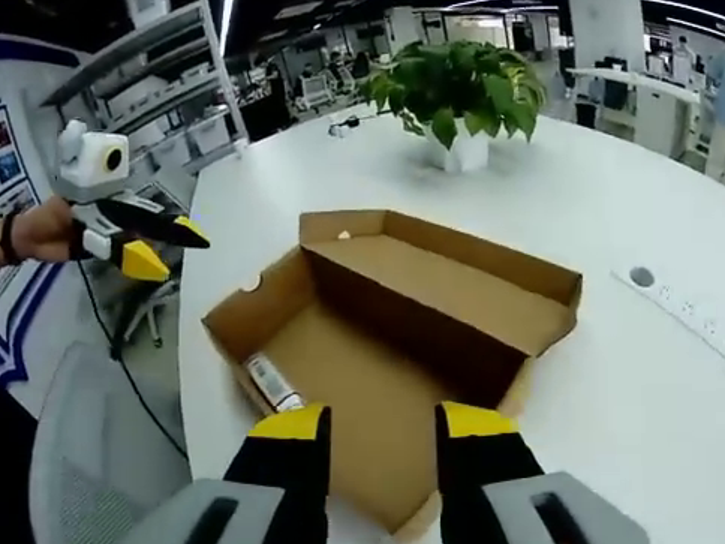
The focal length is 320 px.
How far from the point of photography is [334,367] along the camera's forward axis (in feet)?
1.096

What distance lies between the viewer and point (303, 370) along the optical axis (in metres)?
0.339

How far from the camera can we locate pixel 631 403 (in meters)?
0.200

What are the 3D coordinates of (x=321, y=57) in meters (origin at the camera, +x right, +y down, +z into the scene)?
(-0.850, -4.086, 5.018)

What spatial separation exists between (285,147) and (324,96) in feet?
14.014

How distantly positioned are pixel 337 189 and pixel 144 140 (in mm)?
4266

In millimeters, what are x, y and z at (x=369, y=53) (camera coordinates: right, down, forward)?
(66, -4215, 5049)

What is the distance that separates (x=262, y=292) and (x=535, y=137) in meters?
0.805

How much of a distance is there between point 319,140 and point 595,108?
336.0cm

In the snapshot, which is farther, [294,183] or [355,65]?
[355,65]

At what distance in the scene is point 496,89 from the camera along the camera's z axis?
0.445m

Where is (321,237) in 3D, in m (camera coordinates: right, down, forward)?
(-0.053, -0.044, 0.404)

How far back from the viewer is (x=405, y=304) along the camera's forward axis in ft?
0.934

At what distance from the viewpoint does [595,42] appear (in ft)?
8.855

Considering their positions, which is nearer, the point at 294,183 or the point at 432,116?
the point at 432,116

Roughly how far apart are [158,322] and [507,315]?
2.162 meters

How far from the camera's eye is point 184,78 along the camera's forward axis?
2.507 meters

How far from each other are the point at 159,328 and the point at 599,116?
4.843m

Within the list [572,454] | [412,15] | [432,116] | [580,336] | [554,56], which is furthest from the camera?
[412,15]

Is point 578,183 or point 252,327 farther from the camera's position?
point 578,183

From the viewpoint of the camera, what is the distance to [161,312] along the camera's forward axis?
1.863 meters

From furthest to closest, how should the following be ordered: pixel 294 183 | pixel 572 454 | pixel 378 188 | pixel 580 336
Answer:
pixel 294 183
pixel 378 188
pixel 580 336
pixel 572 454

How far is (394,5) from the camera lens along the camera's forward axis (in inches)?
170.98
